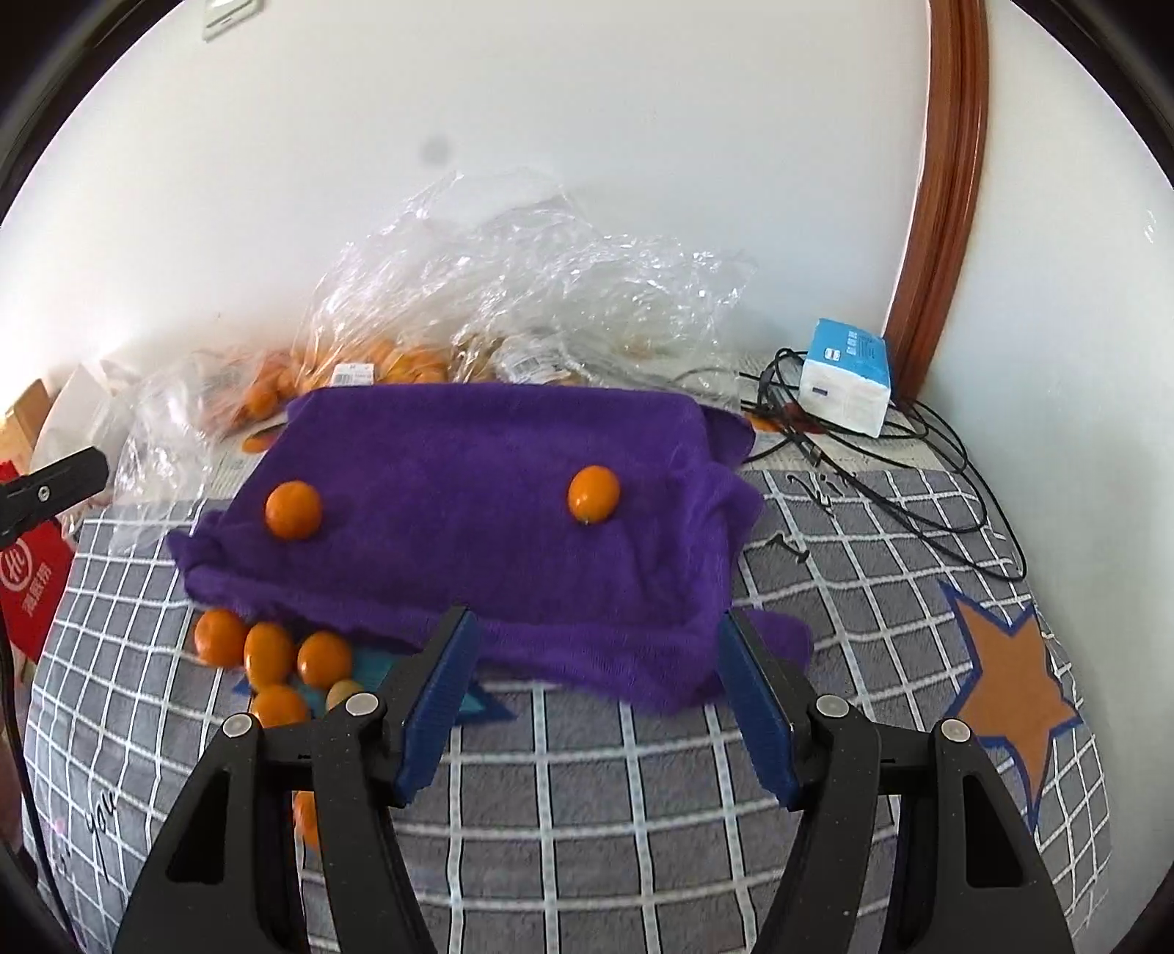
Operator: Compute the depth of the purple towel in camera coordinates.
Options: 0.503 m | 0.311 m
Robot: 0.311 m
Operator: How wide is the small oval orange fruit at (593, 494), for grasping purposes?
Options: 0.032 m | 0.050 m
Robot: 0.032 m
